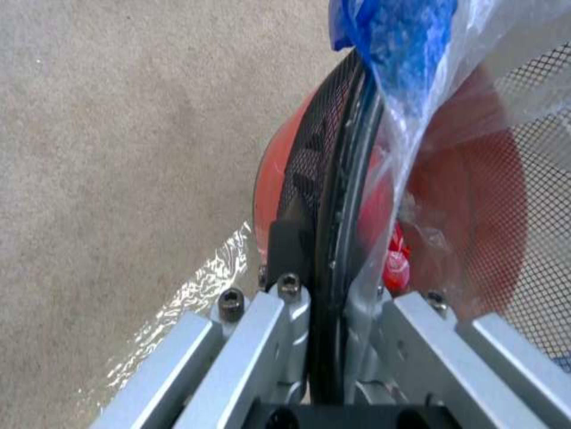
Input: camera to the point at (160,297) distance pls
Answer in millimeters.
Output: About 378mm.
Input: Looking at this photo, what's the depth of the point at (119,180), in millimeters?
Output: About 401mm.
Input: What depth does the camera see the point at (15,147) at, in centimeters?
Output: About 38.7cm.
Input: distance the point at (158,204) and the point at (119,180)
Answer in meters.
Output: About 0.059m.
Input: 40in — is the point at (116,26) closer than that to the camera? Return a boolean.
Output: True
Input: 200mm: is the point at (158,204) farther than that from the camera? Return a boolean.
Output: True
